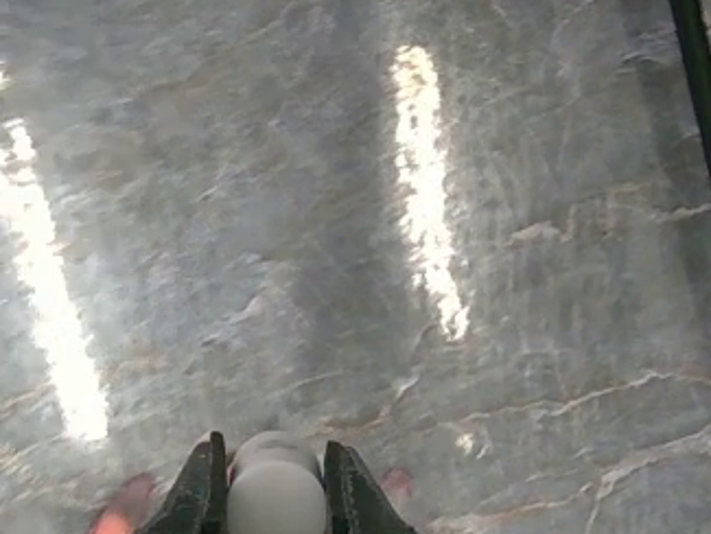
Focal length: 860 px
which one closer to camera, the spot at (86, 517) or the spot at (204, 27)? spot at (204, 27)
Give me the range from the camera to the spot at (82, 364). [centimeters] 18.6
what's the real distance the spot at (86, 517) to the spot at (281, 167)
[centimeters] 9.7
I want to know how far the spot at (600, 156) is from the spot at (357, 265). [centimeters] 5.3
